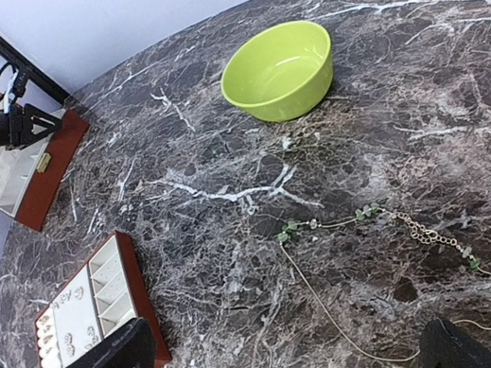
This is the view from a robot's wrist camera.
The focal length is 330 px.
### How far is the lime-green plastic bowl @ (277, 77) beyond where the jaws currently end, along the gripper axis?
28.4 centimetres.

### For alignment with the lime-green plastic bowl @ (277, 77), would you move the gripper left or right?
Left.

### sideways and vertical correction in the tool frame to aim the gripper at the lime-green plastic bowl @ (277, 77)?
Left 1.1 centimetres, up 3.9 centimetres.

